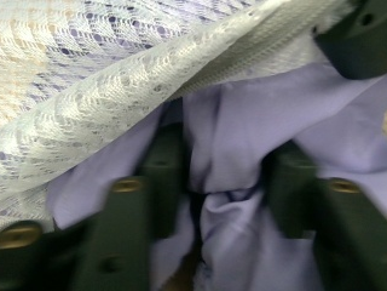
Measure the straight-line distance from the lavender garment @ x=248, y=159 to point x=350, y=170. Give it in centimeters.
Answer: Roughly 3.5 cm in a straight line.
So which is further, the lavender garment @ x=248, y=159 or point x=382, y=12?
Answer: The lavender garment @ x=248, y=159, by depth.
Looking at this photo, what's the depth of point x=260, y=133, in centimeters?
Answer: Around 8.3 cm.
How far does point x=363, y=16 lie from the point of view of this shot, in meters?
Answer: Looks like 0.065 m.
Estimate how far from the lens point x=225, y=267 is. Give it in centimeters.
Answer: Depth: 8.4 cm.
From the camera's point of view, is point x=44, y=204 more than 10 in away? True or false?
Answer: False
